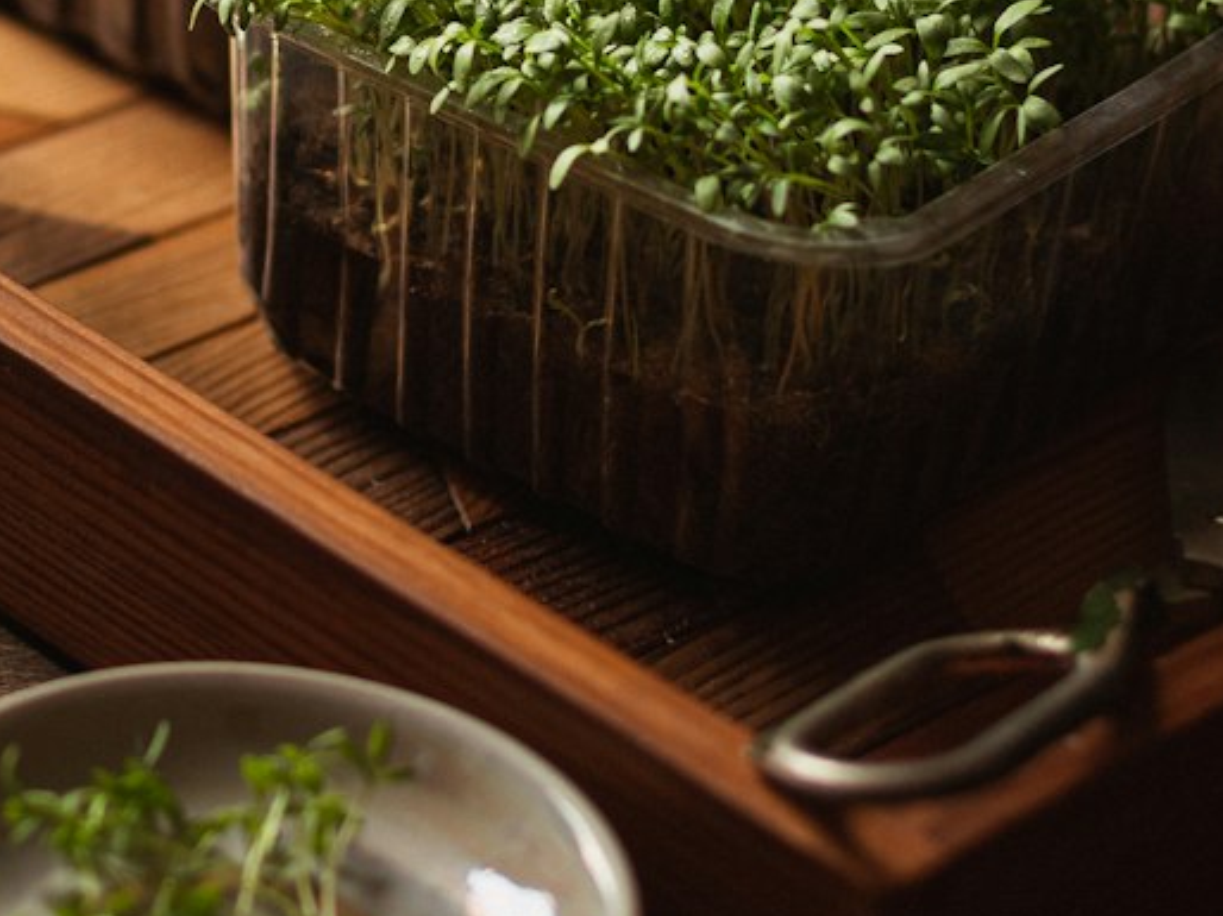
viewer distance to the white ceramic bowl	67.2 cm
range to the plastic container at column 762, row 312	73.4 cm
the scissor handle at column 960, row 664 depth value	70.2 cm
